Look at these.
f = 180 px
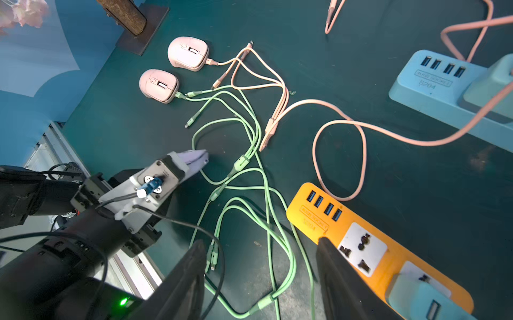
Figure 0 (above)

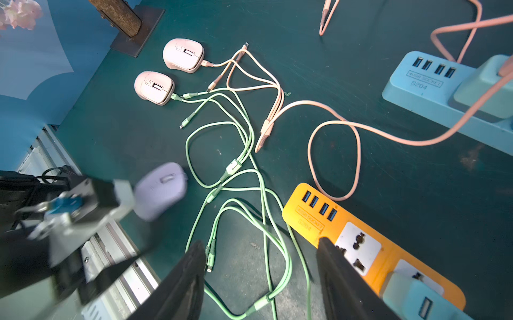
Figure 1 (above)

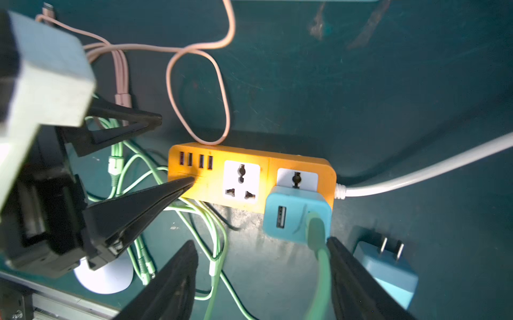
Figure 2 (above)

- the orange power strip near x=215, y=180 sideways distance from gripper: 40 mm left
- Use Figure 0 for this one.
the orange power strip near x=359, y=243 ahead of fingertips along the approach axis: 63 mm
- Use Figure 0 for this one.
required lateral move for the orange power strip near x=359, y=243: right
